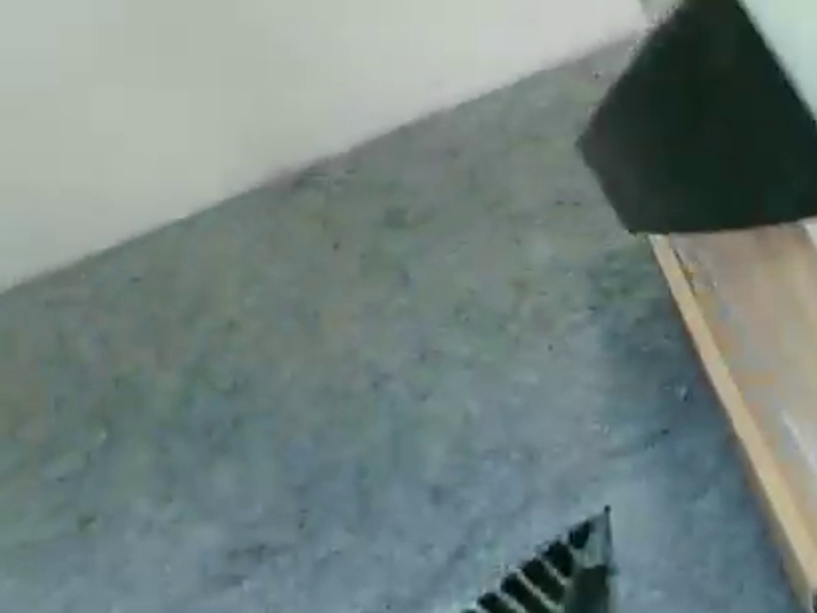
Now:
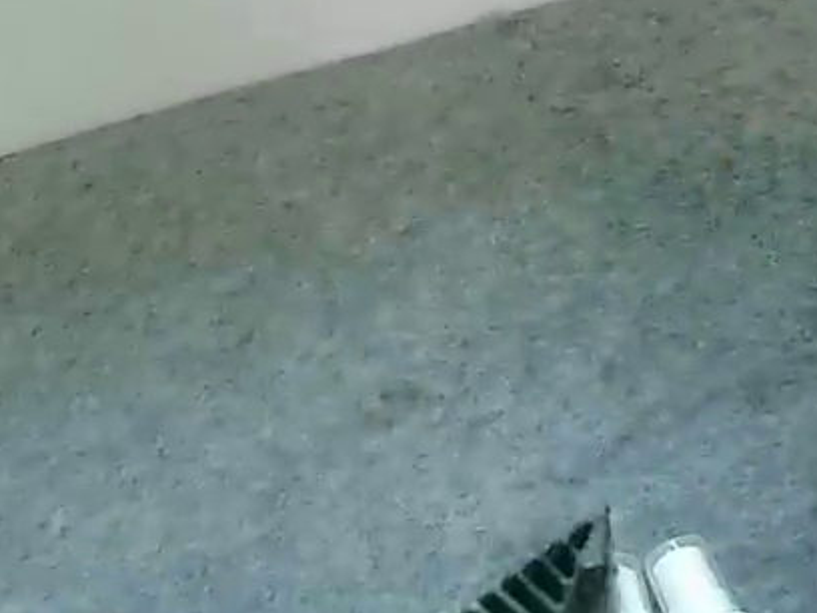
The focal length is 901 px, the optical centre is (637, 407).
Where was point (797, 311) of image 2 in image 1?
[595, 413]
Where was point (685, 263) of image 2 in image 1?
[493, 383]
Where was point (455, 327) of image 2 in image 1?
[289, 476]
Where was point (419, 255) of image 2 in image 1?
[246, 411]
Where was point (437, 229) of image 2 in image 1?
[261, 384]
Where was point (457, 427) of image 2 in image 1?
[301, 572]
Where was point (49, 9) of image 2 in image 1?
out of view
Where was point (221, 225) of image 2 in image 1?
[48, 411]
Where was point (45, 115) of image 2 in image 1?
out of view
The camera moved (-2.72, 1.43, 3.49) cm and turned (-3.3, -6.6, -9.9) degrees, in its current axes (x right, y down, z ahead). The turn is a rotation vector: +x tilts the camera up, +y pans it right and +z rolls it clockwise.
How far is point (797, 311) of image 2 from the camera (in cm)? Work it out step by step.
In image 1: (595, 413)
Lens distortion: small
Corrected for the turn = (595, 413) rotated by (3.3, 6.6, 9.9) degrees = (703, 363)
Parallax in x = 703 - 797 = -94 px
Pixels from centre = 703 - 637 = 66 px
Depth = (focal length * move right - pixels from centre * move ahead) / parallax = (901 * (-2.72) - 66 * 3.49) / (-94) = (-2450.72 - 230.34) / (-94) = -2681.06 / (-94) = 28.5 cm
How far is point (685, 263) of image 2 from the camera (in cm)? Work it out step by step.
In image 1: (493, 383)
Lens distortion: small
Corrected for the turn = (493, 383) rotated by (3.3, 6.6, 9.9) degrees = (608, 316)
Parallax in x = 608 - 685 = -77 px
Pixels from centre = 608 - 637 = -29 px
Depth = (focal length * move right - pixels from centre * move ahead) / parallax = (901 * (-2.72) - (-29) * 3.49) / (-77) = (-2450.72 - (-101.21)) / (-77) = -2349.51 / (-77) = 30.5 cm
